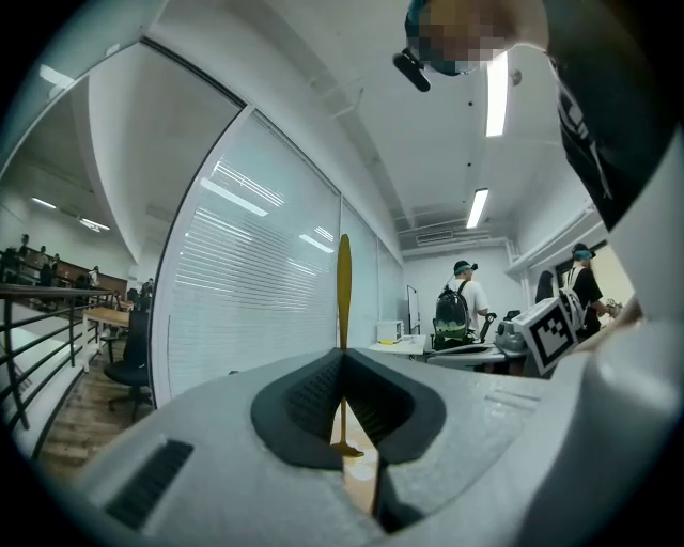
(1) the depth at point [333, 176]?
Solution: 1.45 m.
(2) From where this photo was taken, how far away is point [433, 153]?
Solution: 1.87 m.
(3) Does the camera see point [314, 218] from a shorter distance than point [239, 282]? Reply YES or NO.
Solution: NO.
